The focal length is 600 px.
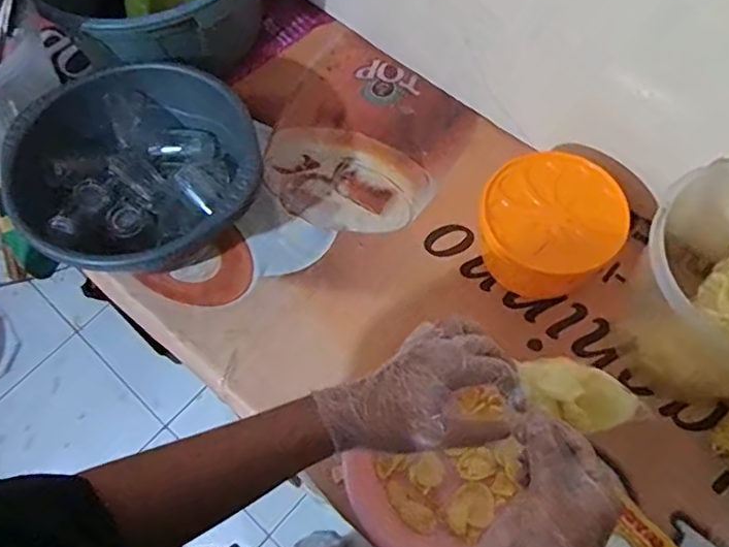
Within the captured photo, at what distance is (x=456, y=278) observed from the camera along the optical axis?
3.003 feet

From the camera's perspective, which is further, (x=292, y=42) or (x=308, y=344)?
(x=292, y=42)

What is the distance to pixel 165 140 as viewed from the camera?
96.4 cm

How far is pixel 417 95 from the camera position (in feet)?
3.51

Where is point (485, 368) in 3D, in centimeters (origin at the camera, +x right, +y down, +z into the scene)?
(9.9, 7.8, 49.1)

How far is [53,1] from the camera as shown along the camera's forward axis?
1146 mm

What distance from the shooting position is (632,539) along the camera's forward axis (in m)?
0.74

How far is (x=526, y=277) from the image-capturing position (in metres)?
0.91

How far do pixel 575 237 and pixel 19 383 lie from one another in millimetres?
1514

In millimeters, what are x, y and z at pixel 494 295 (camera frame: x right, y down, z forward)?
(193, 34, 897)

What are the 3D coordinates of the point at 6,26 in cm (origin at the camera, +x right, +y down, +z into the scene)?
(-53.4, -36.8, 89.0)

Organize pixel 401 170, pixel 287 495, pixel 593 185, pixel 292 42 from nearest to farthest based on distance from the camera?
pixel 593 185
pixel 401 170
pixel 292 42
pixel 287 495

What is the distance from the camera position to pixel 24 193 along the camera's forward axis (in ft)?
2.83

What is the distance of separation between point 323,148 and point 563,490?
0.72 meters

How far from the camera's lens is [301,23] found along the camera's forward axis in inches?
44.57

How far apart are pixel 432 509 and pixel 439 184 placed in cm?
50.3

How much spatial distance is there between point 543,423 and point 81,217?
2.249ft

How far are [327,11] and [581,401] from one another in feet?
2.94

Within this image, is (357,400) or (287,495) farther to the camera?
(287,495)

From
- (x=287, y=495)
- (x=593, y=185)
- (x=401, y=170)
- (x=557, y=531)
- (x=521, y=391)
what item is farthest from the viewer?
(x=287, y=495)

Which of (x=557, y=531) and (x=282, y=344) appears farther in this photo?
(x=282, y=344)

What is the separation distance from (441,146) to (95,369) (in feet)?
3.89

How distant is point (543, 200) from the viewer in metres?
0.85
